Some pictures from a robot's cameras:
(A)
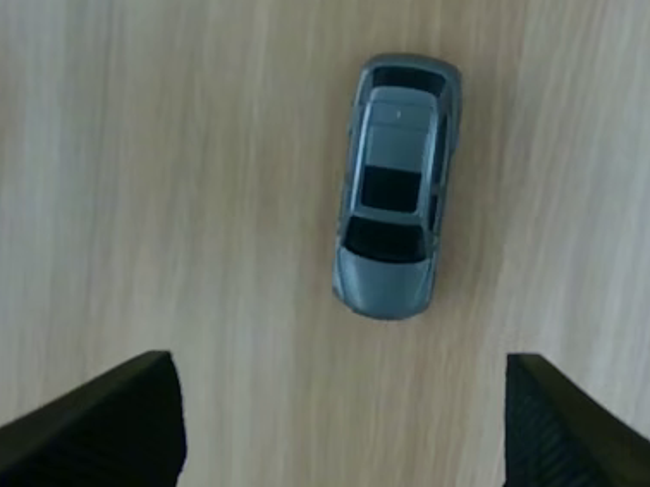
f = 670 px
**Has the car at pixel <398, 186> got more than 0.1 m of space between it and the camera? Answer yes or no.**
Yes

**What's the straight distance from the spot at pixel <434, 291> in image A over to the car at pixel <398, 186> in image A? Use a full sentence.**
Going straight from the spot at pixel <434, 291> in image A to the car at pixel <398, 186> in image A covers 0.038 m.

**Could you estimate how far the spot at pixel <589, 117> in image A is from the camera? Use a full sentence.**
Seen from the camera, the spot at pixel <589, 117> in image A lies at a depth of 0.167 m.

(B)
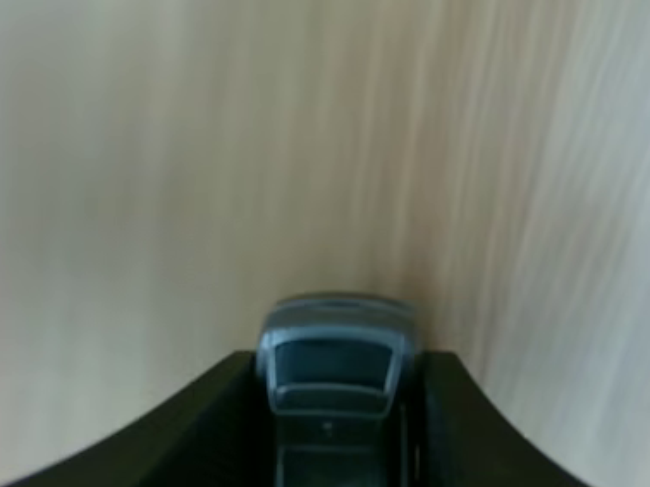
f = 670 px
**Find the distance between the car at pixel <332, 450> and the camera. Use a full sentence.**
Looking through the camera, the car at pixel <332, 450> is about 0.104 m away.

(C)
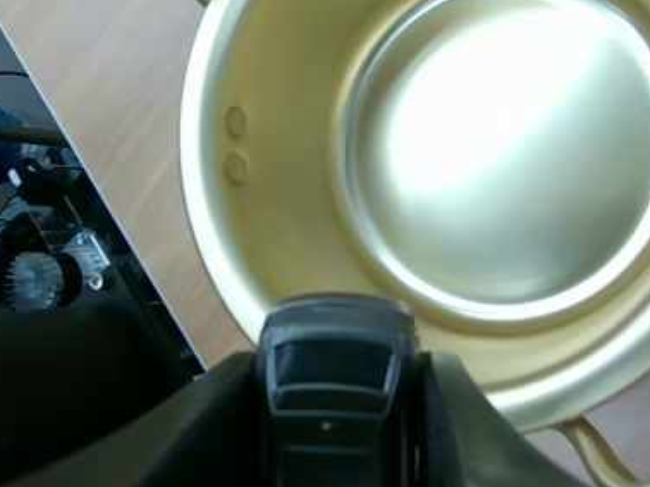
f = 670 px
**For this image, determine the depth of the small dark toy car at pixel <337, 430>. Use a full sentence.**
Measured from the camera, the small dark toy car at pixel <337, 430> is 0.100 m away.

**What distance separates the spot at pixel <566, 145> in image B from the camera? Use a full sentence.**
The distance from the camera to the spot at pixel <566, 145> in image B is 0.110 m.

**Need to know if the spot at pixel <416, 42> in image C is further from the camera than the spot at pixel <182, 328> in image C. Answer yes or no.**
No

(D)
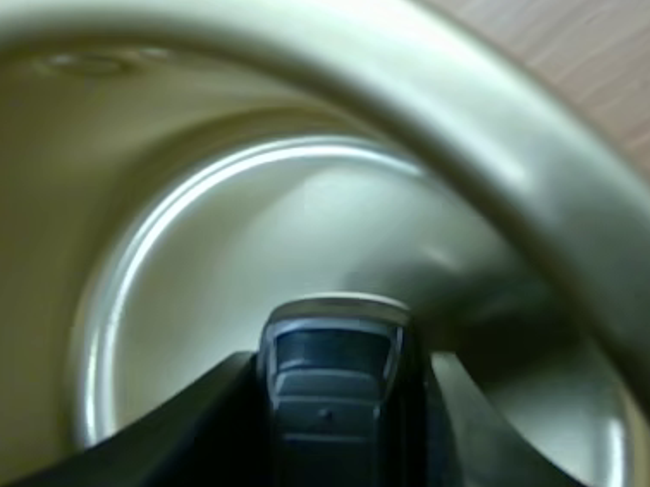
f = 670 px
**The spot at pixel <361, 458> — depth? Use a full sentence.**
As far as I can tell, the spot at pixel <361, 458> is 0.099 m from the camera.

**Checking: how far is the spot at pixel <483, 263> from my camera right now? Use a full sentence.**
Seen from the camera, the spot at pixel <483, 263> lies at a depth of 0.120 m.

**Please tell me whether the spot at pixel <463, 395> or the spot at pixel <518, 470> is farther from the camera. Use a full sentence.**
Seen from the camera, of the spot at pixel <463, 395> and the spot at pixel <518, 470> the further one is the spot at pixel <463, 395>.

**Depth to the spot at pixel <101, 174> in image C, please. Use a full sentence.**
The estimated depth of the spot at pixel <101, 174> in image C from the camera is 0.335 m.

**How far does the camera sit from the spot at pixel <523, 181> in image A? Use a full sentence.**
The range from the camera to the spot at pixel <523, 181> in image A is 0.173 m.

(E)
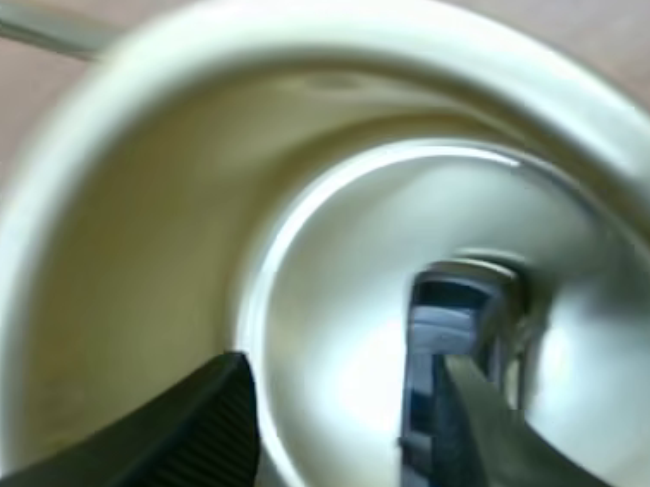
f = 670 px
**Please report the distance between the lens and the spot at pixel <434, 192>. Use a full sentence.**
From the viewpoint of this photo, the spot at pixel <434, 192> is 0.159 m away.

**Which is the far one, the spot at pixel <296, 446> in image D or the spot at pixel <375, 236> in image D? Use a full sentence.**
Of the spot at pixel <296, 446> in image D and the spot at pixel <375, 236> in image D, the more distant from the viewpoint is the spot at pixel <375, 236> in image D.

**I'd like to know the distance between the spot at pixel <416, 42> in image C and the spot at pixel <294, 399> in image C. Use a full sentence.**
The Euclidean distance from the spot at pixel <416, 42> in image C to the spot at pixel <294, 399> in image C measures 0.153 m.

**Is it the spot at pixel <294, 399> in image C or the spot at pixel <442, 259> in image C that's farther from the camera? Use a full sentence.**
Seen from the camera, of the spot at pixel <294, 399> in image C and the spot at pixel <442, 259> in image C the further one is the spot at pixel <442, 259> in image C.

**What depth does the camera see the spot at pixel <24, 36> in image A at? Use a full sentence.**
The depth at the spot at pixel <24, 36> in image A is 0.183 m.

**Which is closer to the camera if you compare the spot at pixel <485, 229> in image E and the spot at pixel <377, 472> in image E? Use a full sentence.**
Of the two, the spot at pixel <485, 229> in image E and the spot at pixel <377, 472> in image E, the one nearest the camera is the spot at pixel <485, 229> in image E.

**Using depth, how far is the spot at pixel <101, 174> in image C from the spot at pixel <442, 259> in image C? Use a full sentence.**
A string stretched from the spot at pixel <101, 174> in image C to the spot at pixel <442, 259> in image C would measure 0.189 m.

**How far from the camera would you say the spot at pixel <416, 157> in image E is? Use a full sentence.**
The spot at pixel <416, 157> in image E lies at roughly 0.158 m from the camera.

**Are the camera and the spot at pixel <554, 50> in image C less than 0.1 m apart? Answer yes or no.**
No

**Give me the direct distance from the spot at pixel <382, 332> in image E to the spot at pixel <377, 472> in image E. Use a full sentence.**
The straight-line distance between the spot at pixel <382, 332> in image E and the spot at pixel <377, 472> in image E is 0.037 m.

